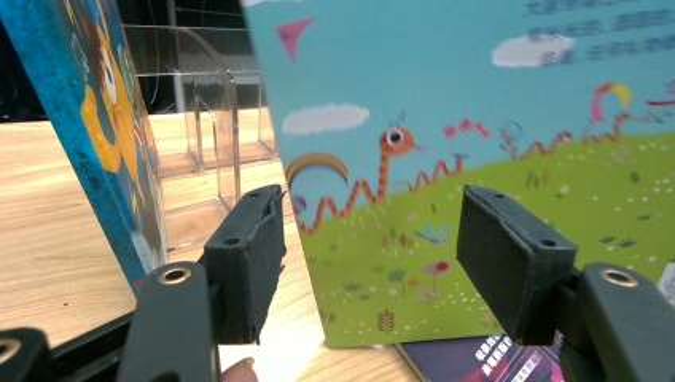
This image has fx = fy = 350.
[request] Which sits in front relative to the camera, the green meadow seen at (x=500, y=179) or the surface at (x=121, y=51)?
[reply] The green meadow seen at (x=500, y=179)
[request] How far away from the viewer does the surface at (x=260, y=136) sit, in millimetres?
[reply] 409 mm
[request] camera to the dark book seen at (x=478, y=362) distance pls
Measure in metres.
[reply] 0.189 m
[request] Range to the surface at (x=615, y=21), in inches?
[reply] 4.9 in
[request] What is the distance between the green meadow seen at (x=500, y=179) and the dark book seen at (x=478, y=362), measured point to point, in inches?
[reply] 4.2 in
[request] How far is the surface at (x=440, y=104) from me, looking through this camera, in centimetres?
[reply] 13.7 cm
